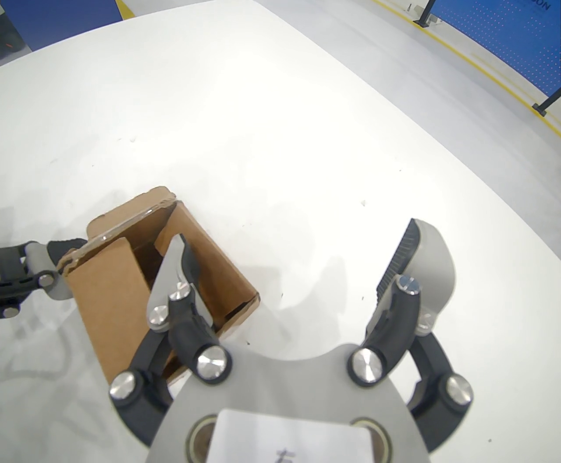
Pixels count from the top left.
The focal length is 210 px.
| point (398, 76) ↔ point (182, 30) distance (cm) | 180.6 |
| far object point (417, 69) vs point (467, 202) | point (417, 69) |
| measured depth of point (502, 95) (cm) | 174.9 |
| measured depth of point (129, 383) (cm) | 6.2 |
